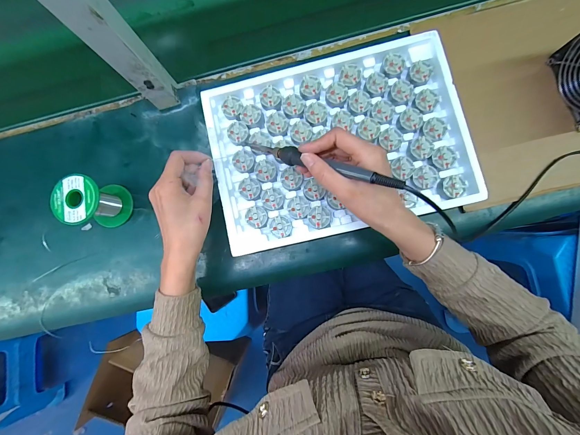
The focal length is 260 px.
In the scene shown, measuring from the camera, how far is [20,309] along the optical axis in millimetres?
423

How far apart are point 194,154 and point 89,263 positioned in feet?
0.910

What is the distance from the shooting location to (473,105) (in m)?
0.417

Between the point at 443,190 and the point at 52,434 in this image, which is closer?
the point at 443,190

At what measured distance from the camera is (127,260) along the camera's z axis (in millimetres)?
420

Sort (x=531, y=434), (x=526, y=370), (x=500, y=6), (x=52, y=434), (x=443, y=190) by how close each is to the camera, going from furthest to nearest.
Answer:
(x=52, y=434) > (x=500, y=6) > (x=443, y=190) > (x=526, y=370) > (x=531, y=434)

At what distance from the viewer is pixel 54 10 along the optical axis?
24.6 centimetres

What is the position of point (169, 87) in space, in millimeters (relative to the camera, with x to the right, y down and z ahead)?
(-184, -200, 398)

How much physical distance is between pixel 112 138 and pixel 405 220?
0.480 meters

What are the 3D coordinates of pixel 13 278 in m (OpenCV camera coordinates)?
(-0.463, 0.102, 0.435)

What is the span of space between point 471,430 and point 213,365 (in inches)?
32.59

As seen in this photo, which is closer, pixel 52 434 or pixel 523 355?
pixel 523 355

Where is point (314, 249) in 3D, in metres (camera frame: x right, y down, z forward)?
(0.037, 0.049, 0.398)

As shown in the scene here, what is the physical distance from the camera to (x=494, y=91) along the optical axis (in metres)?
0.402

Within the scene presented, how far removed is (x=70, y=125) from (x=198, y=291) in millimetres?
373

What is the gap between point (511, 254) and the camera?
0.713m

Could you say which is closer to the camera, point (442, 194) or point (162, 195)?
point (162, 195)

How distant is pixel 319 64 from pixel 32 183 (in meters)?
0.522

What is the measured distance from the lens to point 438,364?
0.763 ft

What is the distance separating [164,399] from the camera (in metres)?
0.295

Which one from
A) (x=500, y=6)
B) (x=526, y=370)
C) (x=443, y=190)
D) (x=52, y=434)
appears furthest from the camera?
(x=52, y=434)

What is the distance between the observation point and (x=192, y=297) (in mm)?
324

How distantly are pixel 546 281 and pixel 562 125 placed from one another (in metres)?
0.443
